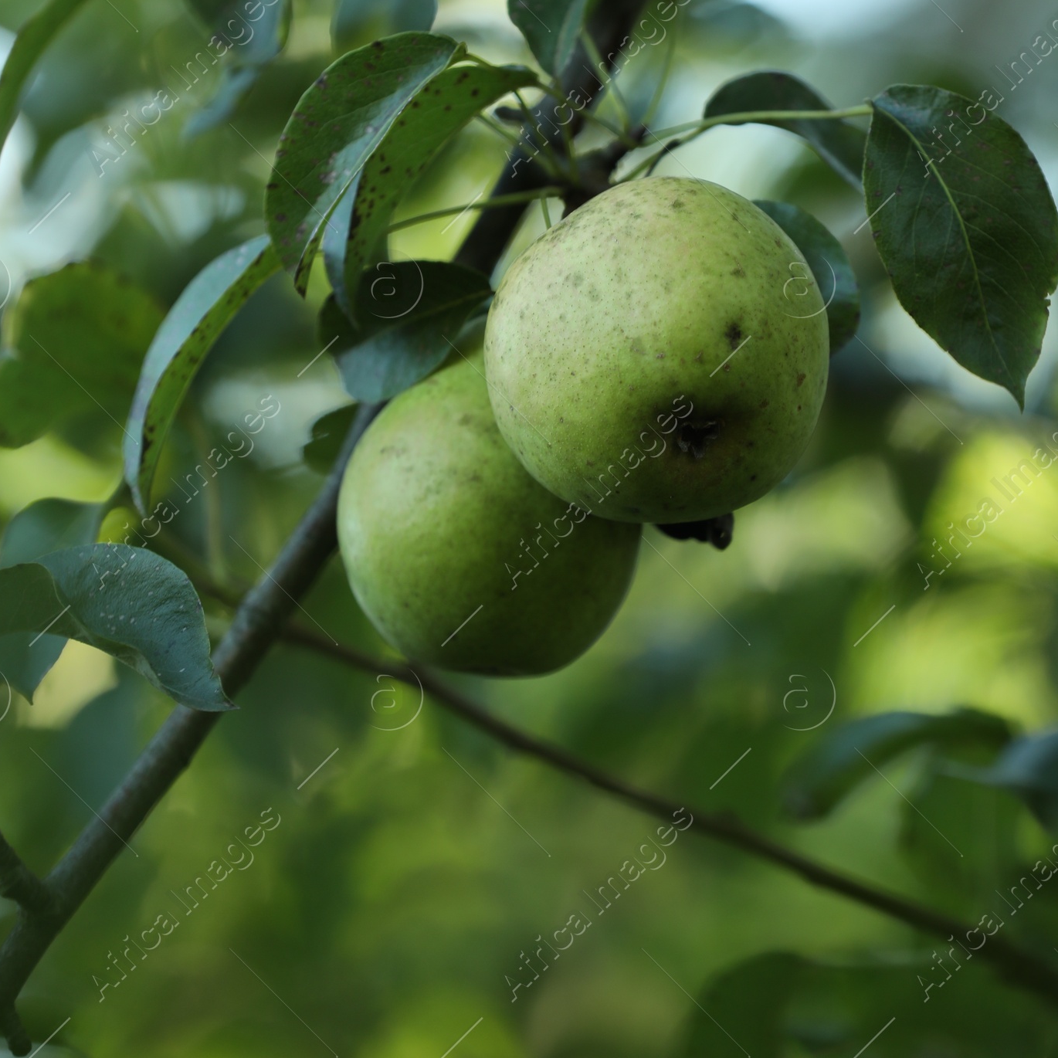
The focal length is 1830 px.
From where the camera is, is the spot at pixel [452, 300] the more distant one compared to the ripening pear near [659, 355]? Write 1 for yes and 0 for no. 1
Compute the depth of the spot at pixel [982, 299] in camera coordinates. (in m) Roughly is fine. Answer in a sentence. The camera sees the spot at pixel [982, 299] at a depth of 0.33 m.
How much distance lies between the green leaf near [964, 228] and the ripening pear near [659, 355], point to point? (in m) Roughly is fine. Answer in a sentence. The actual distance between the green leaf near [964, 228] and the ripening pear near [659, 355] is close to 0.07 m.
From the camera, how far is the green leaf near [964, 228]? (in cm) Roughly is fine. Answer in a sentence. In this image, the depth of the green leaf near [964, 228] is roughly 33 cm.
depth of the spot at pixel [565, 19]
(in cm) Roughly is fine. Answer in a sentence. From the viewpoint of this photo, the spot at pixel [565, 19] is 35 cm away.
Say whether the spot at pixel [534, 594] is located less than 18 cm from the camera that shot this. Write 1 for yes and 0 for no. 0
